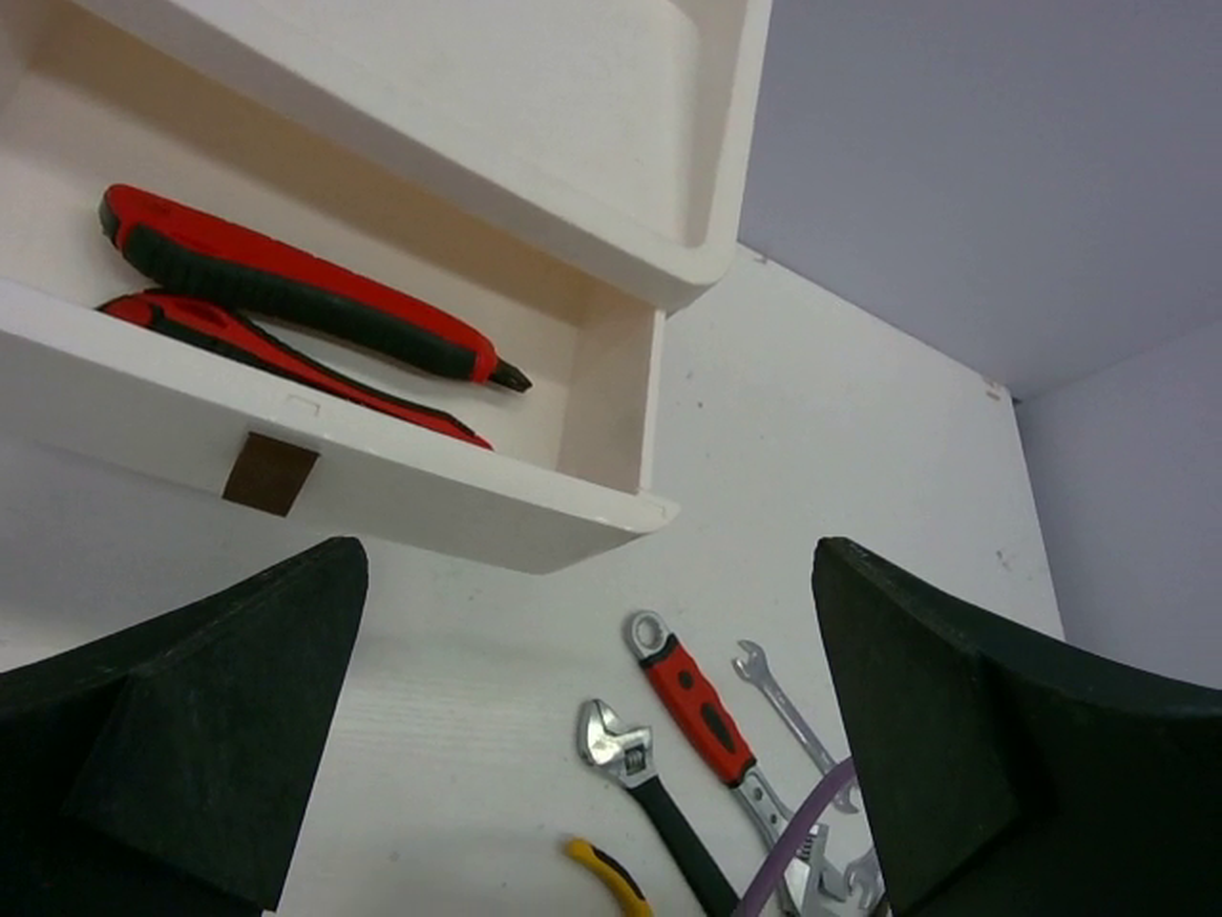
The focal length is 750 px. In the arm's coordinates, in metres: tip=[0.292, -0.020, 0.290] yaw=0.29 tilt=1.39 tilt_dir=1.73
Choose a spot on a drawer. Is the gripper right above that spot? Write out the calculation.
Drawer: pixel (100, 109)
Spot straight below the gripper: (275, 723)
Gap right in the picture ~ -0.128 m
Gap up in the picture ~ 0.180 m
Picture right, in the arm's axes = (cos(yaw), sin(yaw)) = (cos(0.29), sin(0.29)) = (0.958, 0.286)
Picture up, in the arm's axes = (-sin(yaw), cos(yaw)) = (-0.286, 0.958)
Move = gap right * picture right + gap up * picture up = -0.128 * (0.958, 0.286) + 0.180 * (-0.286, 0.958) = (-0.174, 0.136) m
Target = tip + move = (0.292, -0.020) + (-0.174, 0.136) = (0.118, 0.116) m
Length of the move = sqrt((-0.174)**2 + 0.136**2) = 0.221 m
Lined up (within 0.02 m)? 0.221 >= 0.02, so no
